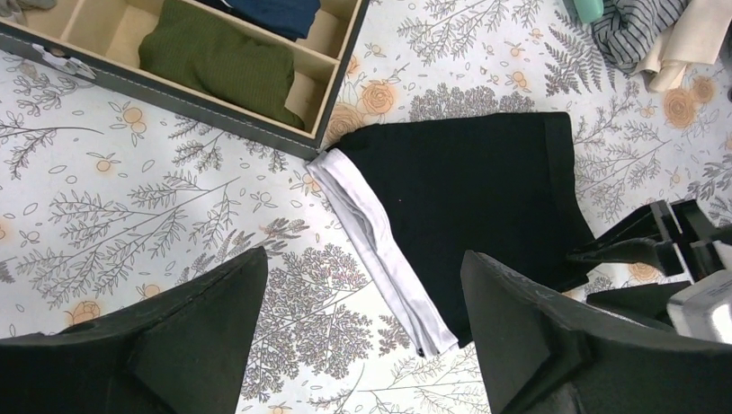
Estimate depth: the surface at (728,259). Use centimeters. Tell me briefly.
Roughly 21.7cm.
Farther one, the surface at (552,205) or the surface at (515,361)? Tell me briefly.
The surface at (552,205) is the more distant one.
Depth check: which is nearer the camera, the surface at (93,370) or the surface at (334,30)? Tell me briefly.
The surface at (93,370) is closer.
